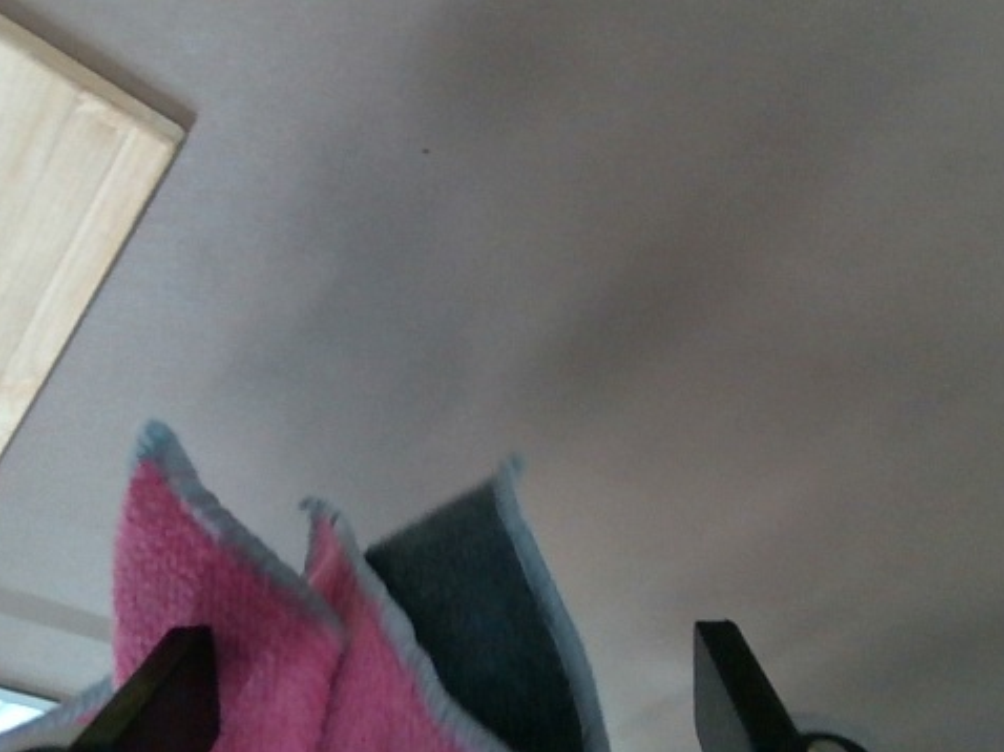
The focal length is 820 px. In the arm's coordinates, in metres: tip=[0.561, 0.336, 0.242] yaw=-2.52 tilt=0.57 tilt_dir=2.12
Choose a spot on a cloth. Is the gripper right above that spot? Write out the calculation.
Cloth: at (370, 692)
Going straight down, the gripper lands at: (457, 633)
Gap right in the picture ≈ -0.016 m
Gap up in the picture ≈ -0.001 m
Picture right, in the arm's axes = (cos(yaw), sin(yaw)) = (cos(-2.52), sin(-2.52)) = (-0.813, -0.582)
Picture up, in the arm's axes = (-sin(yaw), cos(yaw)) = (0.582, -0.813)
Move = gap right × picture right + gap up × picture up = -0.016 × (-0.813, -0.582) + (-0.001) × (0.582, -0.813) = (0.012, 0.010) m
Goal = tip + move = (0.561, 0.336) + (0.012, 0.010) = (0.573, 0.346) m
Length of the move = √(0.012² + 0.010²) = 0.016 m
Lined up (within 0.02 m)? 0.016 < 0.02, so yes
